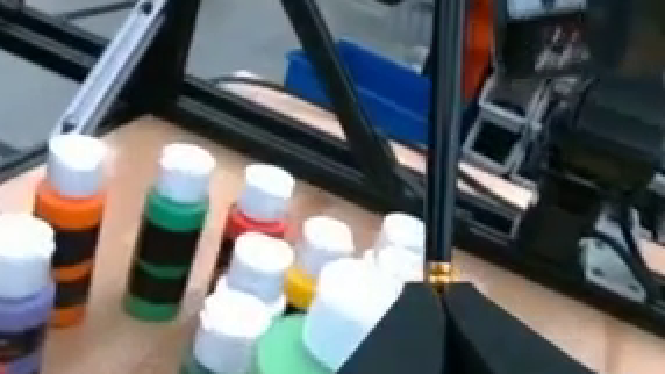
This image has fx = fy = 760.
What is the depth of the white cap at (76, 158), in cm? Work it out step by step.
Physical size ≈ 3.0 cm
Endpoints: (76, 135), (76, 196)
Size in pixels = 196 - 135 = 61 px
Depth = focal length * physical size / size in pixels = 760 * 3.0 / 61 = 37.4 cm
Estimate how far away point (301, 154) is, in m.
0.63
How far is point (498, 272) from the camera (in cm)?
59.2
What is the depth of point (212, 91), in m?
0.68
